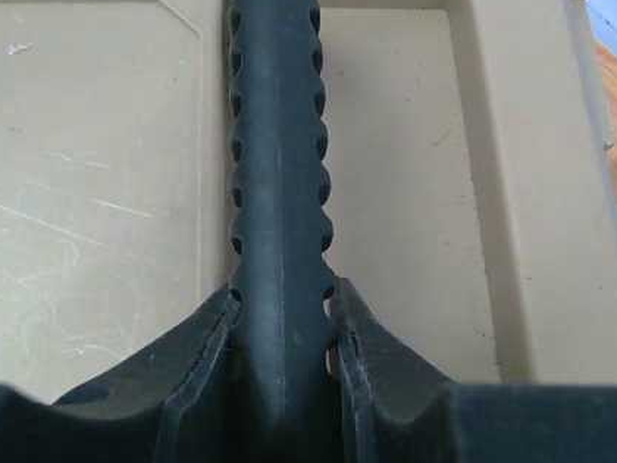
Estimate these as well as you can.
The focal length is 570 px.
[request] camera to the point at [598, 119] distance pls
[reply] 6.9 inches
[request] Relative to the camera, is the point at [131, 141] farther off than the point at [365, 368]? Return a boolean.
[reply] True
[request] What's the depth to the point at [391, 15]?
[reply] 7.4 inches
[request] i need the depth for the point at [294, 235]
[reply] 4.1 inches
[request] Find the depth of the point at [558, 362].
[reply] 5.9 inches
